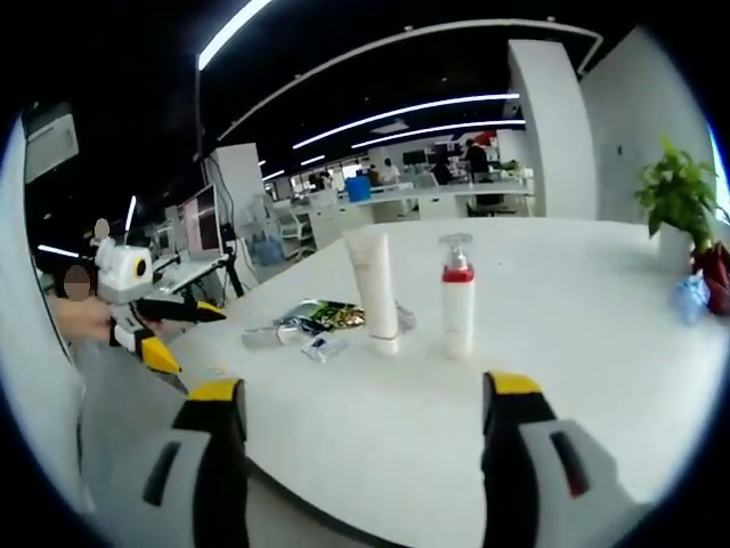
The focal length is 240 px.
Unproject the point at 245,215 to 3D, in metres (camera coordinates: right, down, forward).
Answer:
(-2.342, -1.139, 4.267)

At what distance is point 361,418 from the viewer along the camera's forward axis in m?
0.24

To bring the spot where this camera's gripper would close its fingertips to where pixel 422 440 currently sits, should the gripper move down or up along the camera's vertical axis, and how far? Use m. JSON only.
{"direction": "down", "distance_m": 0.118}

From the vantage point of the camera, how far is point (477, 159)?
3451 millimetres

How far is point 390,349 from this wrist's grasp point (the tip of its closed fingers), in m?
0.22

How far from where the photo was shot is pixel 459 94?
3.38m

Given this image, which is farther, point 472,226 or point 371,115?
point 371,115

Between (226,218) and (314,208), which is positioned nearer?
(314,208)

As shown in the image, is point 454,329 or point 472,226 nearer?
point 454,329

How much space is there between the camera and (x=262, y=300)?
0.62m

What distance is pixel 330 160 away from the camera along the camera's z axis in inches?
208.56

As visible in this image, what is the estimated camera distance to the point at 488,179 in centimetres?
311.0

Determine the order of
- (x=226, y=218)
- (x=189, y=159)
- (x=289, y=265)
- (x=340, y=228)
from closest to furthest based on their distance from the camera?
1. (x=189, y=159)
2. (x=340, y=228)
3. (x=289, y=265)
4. (x=226, y=218)

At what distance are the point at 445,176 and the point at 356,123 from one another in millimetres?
2290

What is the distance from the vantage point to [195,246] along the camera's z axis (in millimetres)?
759

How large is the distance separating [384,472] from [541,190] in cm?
287.3

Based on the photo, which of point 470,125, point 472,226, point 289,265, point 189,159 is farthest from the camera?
point 470,125

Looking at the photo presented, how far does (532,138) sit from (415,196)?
1613mm

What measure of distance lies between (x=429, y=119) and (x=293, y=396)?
6.20 metres

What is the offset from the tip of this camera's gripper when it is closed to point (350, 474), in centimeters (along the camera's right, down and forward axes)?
(-2.4, 14.3, 4.4)

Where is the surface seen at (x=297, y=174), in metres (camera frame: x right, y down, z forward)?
(-1.606, -2.387, 5.310)

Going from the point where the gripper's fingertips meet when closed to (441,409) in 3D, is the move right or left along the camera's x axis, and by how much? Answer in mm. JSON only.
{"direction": "right", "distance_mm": 78}

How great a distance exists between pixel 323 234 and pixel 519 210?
2.75m

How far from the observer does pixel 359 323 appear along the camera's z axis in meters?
0.43

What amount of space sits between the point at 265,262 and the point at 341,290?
3.53 m

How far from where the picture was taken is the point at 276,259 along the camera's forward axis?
3.67 m

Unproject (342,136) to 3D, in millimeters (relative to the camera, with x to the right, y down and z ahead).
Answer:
(-490, -3256, 5056)
